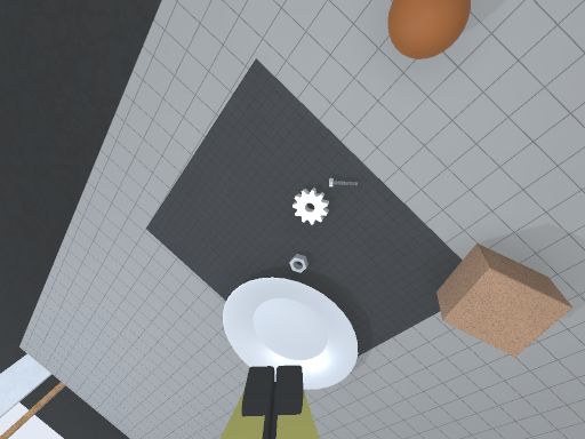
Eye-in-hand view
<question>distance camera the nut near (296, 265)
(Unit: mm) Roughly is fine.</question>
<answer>381</answer>
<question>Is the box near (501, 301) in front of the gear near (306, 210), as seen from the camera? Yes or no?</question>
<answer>Yes.</answer>
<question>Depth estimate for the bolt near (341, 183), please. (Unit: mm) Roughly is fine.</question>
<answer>320</answer>
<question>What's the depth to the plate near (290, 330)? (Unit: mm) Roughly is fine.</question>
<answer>428</answer>
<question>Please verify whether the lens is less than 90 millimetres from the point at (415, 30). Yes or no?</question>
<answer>No.</answer>
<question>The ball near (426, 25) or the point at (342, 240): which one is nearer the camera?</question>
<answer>ball near (426, 25)</answer>
